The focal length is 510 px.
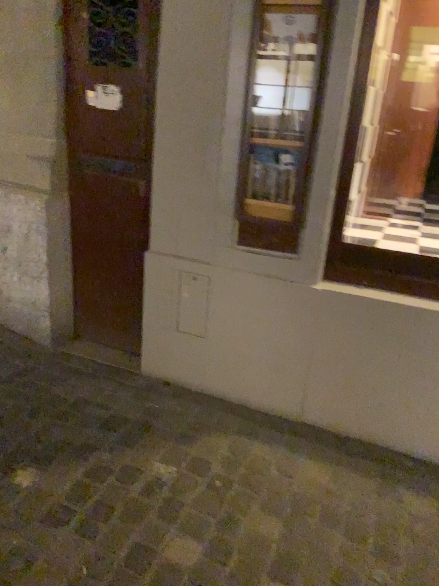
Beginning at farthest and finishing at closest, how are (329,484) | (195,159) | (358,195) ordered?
1. (358,195)
2. (195,159)
3. (329,484)

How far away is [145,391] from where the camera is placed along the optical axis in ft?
7.72

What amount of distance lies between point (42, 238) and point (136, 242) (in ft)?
1.56

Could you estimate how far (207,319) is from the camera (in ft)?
7.36

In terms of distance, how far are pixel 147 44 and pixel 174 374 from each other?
1456mm

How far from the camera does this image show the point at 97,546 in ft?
5.12

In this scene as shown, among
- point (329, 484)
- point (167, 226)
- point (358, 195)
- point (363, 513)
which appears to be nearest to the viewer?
point (363, 513)

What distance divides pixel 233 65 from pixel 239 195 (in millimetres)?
478

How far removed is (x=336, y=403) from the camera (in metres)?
2.14

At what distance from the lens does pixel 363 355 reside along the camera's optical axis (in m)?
2.04

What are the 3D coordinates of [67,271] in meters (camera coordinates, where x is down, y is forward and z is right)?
(-0.11, 2.65, -0.80)

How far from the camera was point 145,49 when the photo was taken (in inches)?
84.2

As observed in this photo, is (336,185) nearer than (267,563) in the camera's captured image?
No

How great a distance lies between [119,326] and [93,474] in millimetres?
963

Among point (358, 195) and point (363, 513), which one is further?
point (358, 195)

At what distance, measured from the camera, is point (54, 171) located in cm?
242

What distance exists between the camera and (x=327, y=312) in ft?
6.67

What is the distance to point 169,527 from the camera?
165cm

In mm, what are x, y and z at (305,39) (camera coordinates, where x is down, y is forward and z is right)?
(-882, 1765, 301)

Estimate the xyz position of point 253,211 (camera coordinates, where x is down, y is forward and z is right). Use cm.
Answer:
(-33, 204, 14)

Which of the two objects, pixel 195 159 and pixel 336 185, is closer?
pixel 336 185

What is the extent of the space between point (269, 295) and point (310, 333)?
23cm

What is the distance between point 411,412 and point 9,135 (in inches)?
89.3
